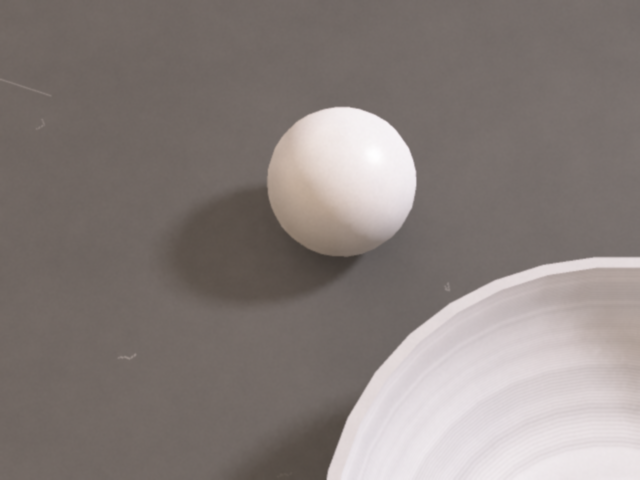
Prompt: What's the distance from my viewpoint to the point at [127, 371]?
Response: 12 inches

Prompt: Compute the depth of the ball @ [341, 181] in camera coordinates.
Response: 11 inches

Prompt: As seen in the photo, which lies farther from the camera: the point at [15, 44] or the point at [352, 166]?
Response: the point at [15, 44]

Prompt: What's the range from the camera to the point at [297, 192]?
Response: 11 inches

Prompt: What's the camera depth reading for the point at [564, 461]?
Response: 11 inches

